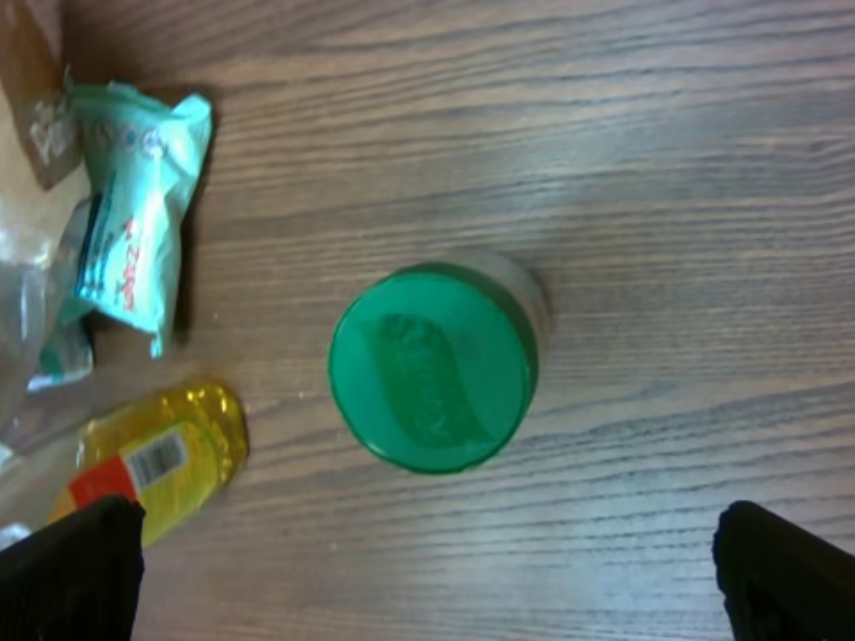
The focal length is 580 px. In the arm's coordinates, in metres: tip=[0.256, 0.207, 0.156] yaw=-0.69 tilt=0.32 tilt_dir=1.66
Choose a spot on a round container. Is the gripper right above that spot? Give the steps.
Round container: at (437, 349)
Spot straight below the gripper: (505, 381)
Gap right in the image ≈ -0.020 m
Gap up in the image ≈ 0.009 m
Image right, in the arm's axes = (cos(yaw), sin(yaw)) = (cos(-0.69), sin(-0.69)) = (0.771, -0.637)
Image up, in the arm's axes = (-sin(yaw), cos(yaw)) = (0.637, 0.771)
Move = gap right * image right + gap up * image up = -0.020 * (0.771, -0.637) + 0.009 * (0.637, 0.771) = (-0.010, 0.020) m
New position = tip + move = (0.256, 0.207) + (-0.010, 0.020) = (0.246, 0.227) m
Distance to move = sqrt((-0.010)^2 + 0.020^2) = 0.022 m
Lined up (within 0.02 m)? 0.022 >= 0.02, so no
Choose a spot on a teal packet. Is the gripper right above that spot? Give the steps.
Teal packet: at (145, 136)
Spot straight below the gripper: (505, 381)
Gap right in the image ≈ -0.170 m
Gap up in the image ≈ 0.082 m
Image right, in the arm's axes = (cos(yaw), sin(yaw)) = (cos(-0.69), sin(-0.69)) = (0.771, -0.637)
Image up, in the arm's axes = (-sin(yaw), cos(yaw)) = (0.637, 0.771)
Move = gap right * image right + gap up * image up = -0.170 * (0.771, -0.637) + 0.082 * (0.637, 0.771) = (-0.079, 0.172) m
New position = tip + move = (0.256, 0.207) + (-0.079, 0.172) = (0.177, 0.379) m
Distance to move = sqrt((-0.079)^2 + 0.172^2) = 0.189 m
Lined up (within 0.02 m)? 0.189 >= 0.02, so no
